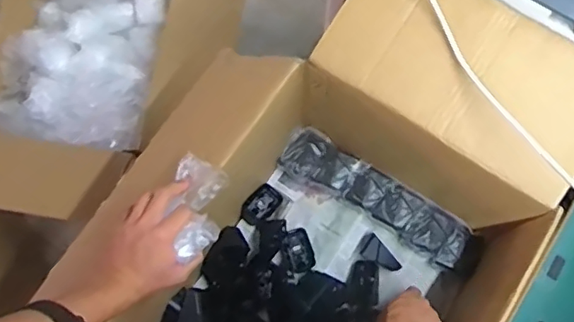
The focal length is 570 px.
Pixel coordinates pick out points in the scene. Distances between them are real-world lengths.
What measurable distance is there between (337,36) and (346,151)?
0.237 meters

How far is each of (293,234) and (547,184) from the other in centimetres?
40.0

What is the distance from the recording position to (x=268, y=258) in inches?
34.53

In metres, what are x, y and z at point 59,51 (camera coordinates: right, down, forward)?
(-0.475, -0.230, 1.184)

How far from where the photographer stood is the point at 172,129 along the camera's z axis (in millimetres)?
800

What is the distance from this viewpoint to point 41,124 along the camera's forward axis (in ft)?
3.789

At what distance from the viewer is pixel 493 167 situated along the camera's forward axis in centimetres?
68.6

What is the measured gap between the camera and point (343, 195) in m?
0.920

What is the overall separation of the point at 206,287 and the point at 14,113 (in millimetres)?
578

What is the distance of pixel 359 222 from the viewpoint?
3.102ft

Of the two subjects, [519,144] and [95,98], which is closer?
[519,144]

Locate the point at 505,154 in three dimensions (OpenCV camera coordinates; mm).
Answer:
(265, -8, 688)

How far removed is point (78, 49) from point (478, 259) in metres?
0.893

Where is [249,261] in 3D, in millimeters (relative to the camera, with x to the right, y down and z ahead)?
(-59, 157, 880)

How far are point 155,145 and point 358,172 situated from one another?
1.069 feet

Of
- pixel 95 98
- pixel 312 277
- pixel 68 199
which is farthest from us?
pixel 95 98

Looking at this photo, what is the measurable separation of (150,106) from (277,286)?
1.709 feet

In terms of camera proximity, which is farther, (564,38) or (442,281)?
(442,281)

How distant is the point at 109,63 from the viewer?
4.003ft

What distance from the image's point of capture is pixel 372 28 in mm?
725

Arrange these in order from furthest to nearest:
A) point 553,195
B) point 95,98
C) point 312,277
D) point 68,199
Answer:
point 95,98 → point 68,199 → point 312,277 → point 553,195

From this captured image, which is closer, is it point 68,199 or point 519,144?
point 519,144

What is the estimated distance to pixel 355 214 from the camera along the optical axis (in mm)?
953
